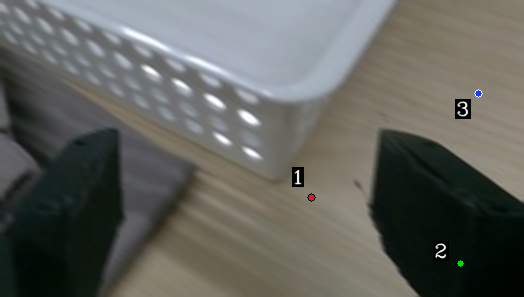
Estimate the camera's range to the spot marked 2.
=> 0.076m
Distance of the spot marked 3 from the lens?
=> 0.244m
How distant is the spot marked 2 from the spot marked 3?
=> 0.190m
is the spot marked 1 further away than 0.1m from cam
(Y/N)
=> Y
